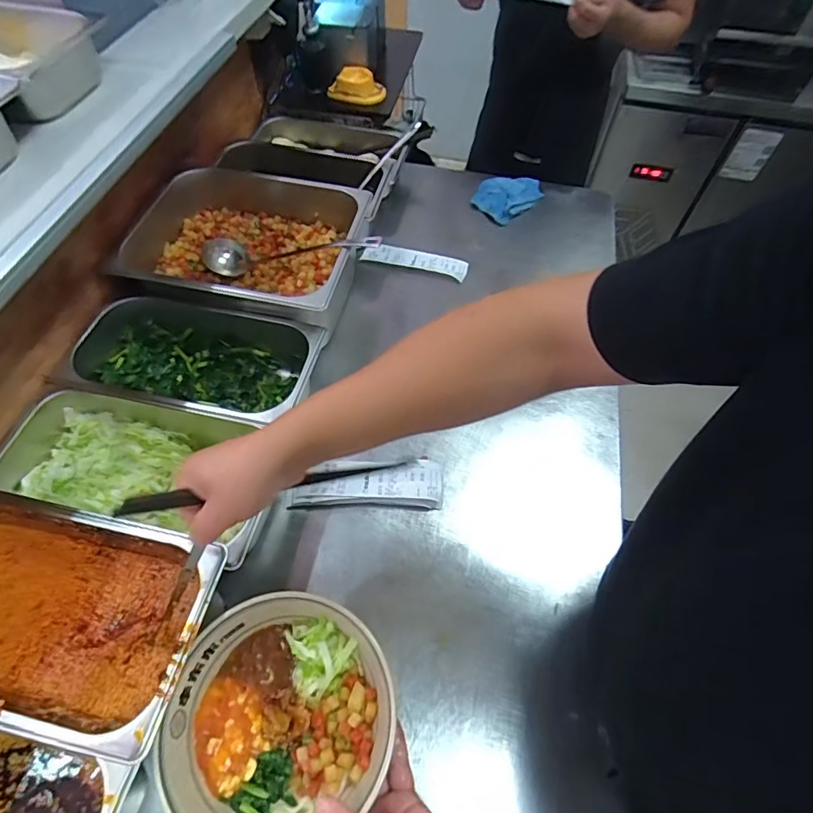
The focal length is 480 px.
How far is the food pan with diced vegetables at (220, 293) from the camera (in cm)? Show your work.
Edges: (134, 224), (350, 287)
Real size ≈ 36.0 cm
Size in the image = √((350 - 134)² + (287 - 224)²) = 225 px
Distance from the camera = focal length · real size / size in the image = 480 · 36.0 / 225 = 76.8 cm
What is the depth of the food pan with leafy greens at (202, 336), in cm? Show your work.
Edges: (78, 341), (309, 387)
Real size ≈ 33.4 cm
Size in the image = √((309 - 78)² + (387 - 341)²) = 236 px
Distance from the camera = focal length · real size / size in the image = 480 · 33.4 / 236 = 67.9 cm
